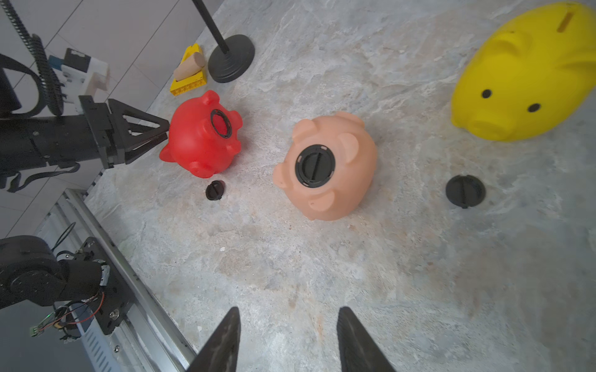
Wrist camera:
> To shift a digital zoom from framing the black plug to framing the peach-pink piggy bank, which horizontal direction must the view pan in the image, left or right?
right
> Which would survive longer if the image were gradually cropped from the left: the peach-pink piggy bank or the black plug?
the peach-pink piggy bank
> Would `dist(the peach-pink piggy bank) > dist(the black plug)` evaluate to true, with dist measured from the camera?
no
